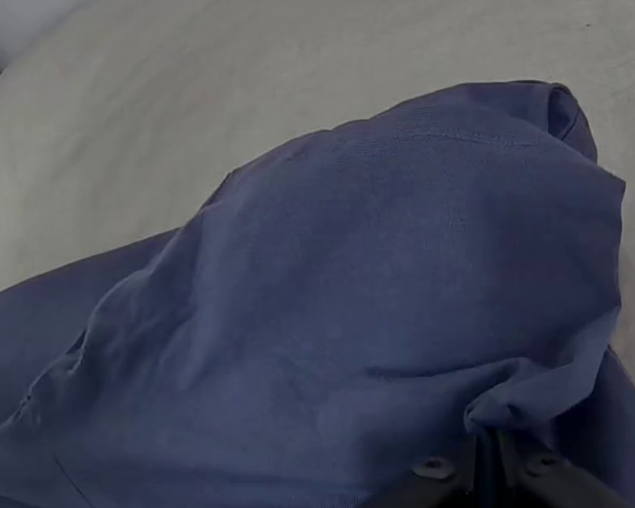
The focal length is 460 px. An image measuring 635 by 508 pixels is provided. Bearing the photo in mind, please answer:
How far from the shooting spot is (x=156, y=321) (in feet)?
0.635

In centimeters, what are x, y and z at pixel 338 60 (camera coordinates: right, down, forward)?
(0.7, -11.2, 26.0)

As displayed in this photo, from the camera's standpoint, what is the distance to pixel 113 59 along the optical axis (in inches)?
19.19

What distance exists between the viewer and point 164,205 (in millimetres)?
265

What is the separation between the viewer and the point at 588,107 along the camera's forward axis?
16.4 centimetres

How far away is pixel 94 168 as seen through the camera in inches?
13.41

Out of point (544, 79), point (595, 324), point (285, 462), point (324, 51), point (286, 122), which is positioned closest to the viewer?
point (595, 324)

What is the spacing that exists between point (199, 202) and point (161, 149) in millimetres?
77

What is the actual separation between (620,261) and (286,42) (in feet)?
0.848

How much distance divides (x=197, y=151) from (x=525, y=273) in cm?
22.0

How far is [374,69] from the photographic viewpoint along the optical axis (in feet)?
0.790

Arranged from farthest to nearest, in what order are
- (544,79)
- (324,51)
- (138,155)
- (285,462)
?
(138,155)
(324,51)
(544,79)
(285,462)

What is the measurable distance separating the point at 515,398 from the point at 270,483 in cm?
8.9

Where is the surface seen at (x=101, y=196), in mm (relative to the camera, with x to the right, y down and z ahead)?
(-154, -37, 311)

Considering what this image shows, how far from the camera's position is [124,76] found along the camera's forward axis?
16.80 inches

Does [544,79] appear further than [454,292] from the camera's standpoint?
Yes

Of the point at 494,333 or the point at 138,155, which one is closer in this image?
the point at 494,333

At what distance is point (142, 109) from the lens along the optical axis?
35.3cm

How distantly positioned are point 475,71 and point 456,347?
0.501 ft

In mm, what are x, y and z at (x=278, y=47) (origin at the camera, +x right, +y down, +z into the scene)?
(-34, -137, 302)

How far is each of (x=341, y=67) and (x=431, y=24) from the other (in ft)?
0.188

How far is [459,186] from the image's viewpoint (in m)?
0.116

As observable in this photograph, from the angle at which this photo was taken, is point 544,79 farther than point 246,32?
No
